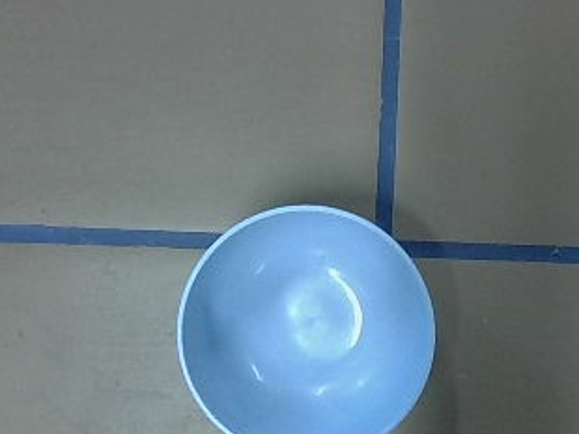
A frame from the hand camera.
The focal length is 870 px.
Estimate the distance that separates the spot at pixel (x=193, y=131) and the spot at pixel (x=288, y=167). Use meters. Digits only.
0.059
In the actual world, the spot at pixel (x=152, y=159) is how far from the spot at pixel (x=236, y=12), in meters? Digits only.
0.099
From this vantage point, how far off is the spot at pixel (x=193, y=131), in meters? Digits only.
0.517
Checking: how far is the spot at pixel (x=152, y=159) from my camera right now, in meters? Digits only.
0.521
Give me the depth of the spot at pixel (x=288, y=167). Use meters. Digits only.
0.512
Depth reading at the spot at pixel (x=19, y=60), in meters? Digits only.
0.527
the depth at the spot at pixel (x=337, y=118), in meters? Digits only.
0.507
